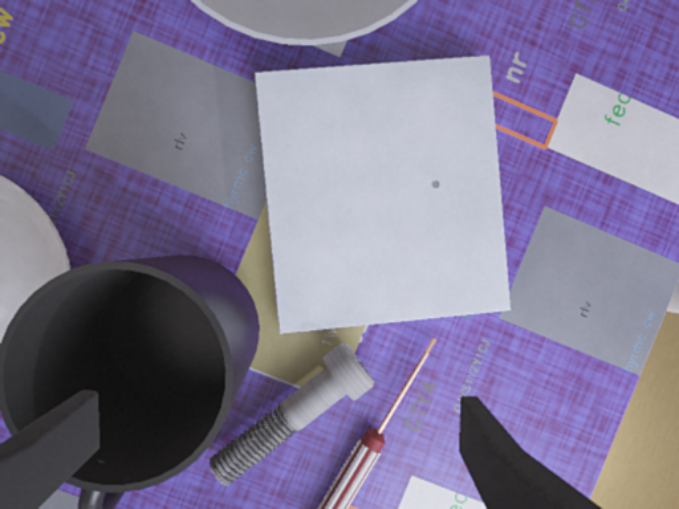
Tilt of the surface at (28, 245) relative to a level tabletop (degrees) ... 0 deg
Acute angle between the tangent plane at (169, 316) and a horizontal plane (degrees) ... 0 deg
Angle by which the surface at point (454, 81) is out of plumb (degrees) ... 90 deg
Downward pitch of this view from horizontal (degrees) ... 86 deg
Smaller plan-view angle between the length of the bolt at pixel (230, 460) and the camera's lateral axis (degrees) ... 37 deg
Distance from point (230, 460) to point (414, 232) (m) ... 0.169m
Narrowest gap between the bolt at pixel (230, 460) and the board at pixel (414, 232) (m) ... 0.010m
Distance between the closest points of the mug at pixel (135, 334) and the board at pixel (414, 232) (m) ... 0.013m
